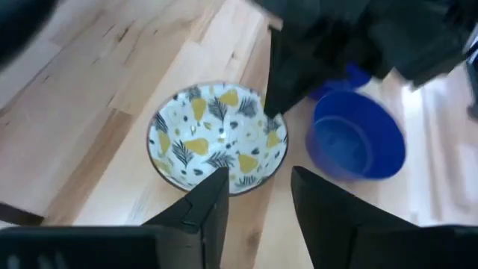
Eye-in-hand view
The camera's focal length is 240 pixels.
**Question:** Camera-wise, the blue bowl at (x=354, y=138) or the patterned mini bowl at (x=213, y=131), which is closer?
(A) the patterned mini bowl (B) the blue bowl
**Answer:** A

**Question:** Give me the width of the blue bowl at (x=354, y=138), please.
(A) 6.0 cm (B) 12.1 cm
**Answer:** B

